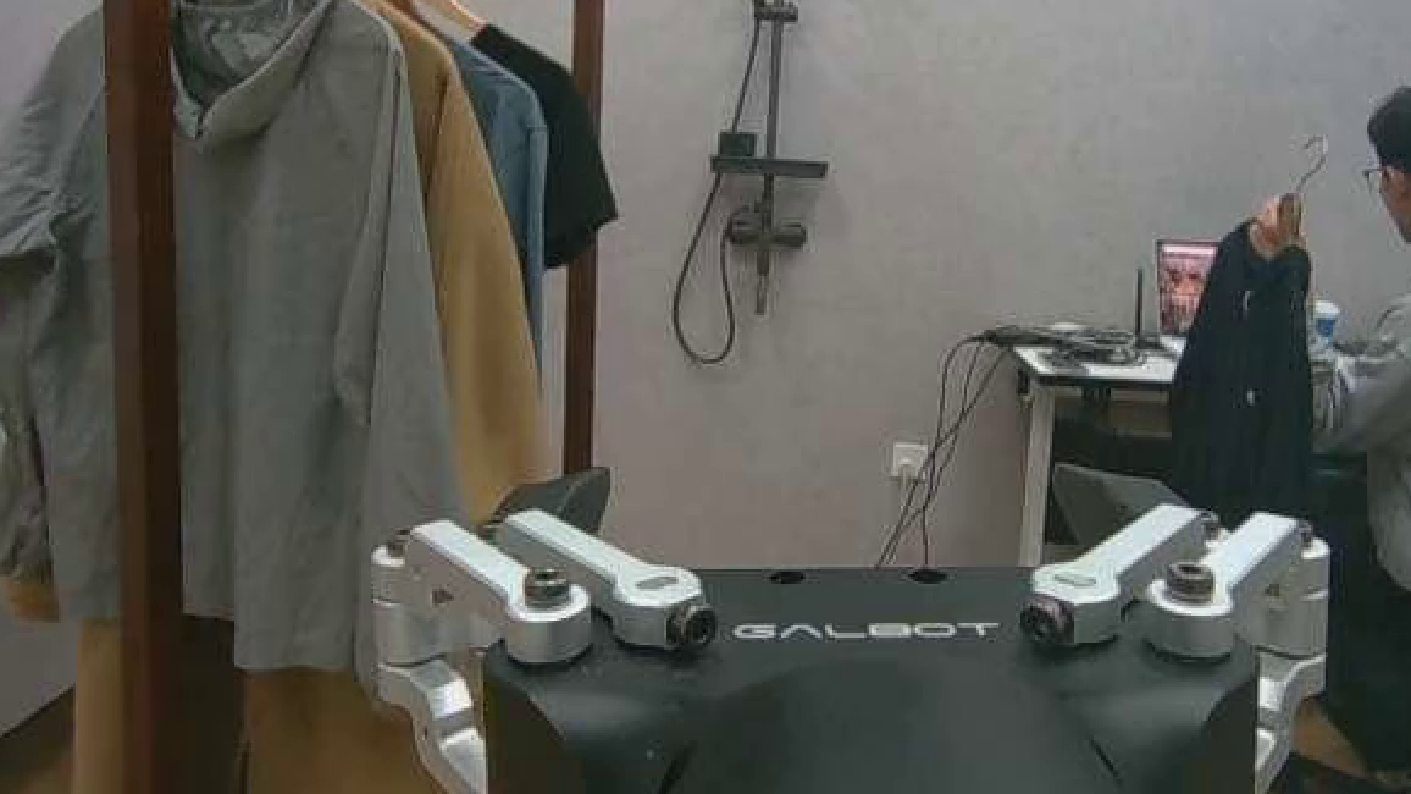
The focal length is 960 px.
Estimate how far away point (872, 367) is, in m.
2.446
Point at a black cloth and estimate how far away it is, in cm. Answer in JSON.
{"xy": [1246, 379], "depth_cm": 143.9}
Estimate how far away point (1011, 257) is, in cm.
241.1
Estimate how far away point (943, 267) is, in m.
2.418
